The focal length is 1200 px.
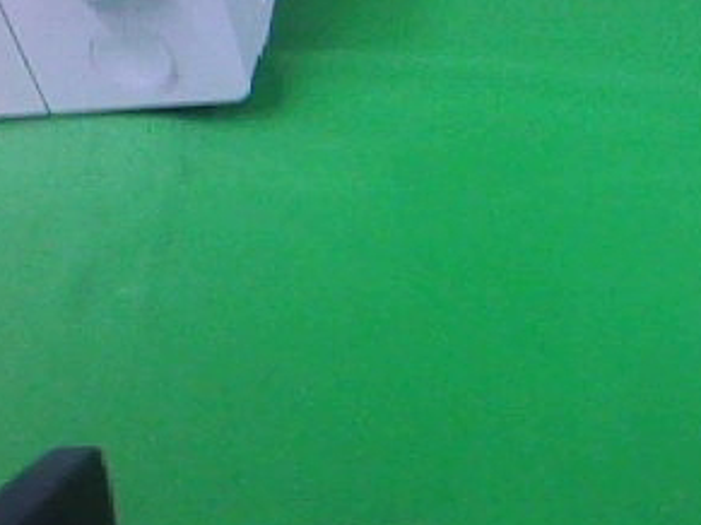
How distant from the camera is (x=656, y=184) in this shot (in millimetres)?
506

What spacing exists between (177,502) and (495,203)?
181mm

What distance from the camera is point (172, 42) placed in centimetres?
52.3

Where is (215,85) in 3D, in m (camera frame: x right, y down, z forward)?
(-0.060, -0.079, 0.542)

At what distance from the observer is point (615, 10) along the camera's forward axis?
591 mm

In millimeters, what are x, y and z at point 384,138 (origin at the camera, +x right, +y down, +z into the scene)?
(15, -56, 543)

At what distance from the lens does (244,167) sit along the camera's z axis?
53.8 cm

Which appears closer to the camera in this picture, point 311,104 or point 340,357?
point 340,357

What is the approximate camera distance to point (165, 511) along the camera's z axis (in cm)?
42.7

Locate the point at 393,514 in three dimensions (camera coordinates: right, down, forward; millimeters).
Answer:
(15, 86, 415)

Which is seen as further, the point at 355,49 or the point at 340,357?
the point at 355,49

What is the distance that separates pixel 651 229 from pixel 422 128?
11.7 cm

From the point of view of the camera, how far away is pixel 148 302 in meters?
0.492

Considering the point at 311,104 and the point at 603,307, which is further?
the point at 311,104

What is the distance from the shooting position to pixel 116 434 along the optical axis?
450 millimetres

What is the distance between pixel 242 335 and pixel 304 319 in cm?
2.5

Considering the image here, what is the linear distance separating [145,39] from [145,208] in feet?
0.237

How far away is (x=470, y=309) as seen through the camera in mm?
471

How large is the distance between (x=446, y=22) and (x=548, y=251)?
0.162m

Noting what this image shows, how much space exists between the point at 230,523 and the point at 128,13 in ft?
0.723

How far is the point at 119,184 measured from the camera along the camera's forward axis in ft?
1.768
